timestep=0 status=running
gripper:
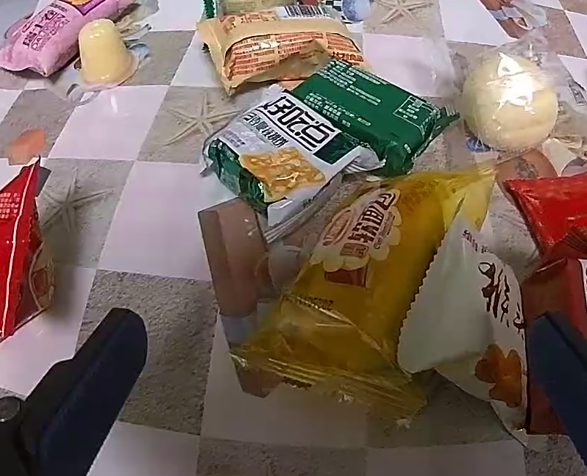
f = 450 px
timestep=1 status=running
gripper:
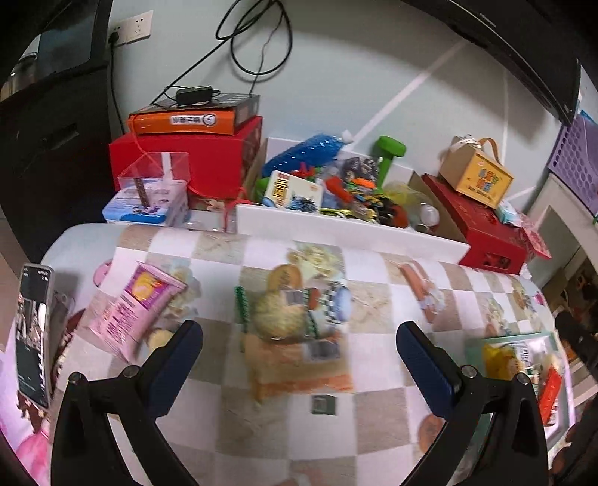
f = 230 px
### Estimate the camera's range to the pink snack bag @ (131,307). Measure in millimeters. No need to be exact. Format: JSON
{"result_mm": 169}

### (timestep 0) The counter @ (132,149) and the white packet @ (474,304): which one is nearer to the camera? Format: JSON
{"result": "white packet"}

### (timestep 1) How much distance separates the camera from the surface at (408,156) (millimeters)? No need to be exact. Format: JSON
{"result_mm": 524}

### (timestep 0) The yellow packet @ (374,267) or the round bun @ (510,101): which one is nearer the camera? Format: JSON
{"result": "yellow packet"}

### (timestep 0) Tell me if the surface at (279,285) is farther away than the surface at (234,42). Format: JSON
{"result": false}

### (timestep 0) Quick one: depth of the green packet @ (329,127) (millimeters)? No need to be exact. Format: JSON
{"result_mm": 204}

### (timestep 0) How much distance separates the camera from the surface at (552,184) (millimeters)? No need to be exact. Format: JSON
{"result_mm": 209}

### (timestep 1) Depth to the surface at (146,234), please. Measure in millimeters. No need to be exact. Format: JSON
{"result_mm": 253}

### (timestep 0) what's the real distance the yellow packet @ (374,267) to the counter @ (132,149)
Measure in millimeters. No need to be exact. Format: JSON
{"result_mm": 162}

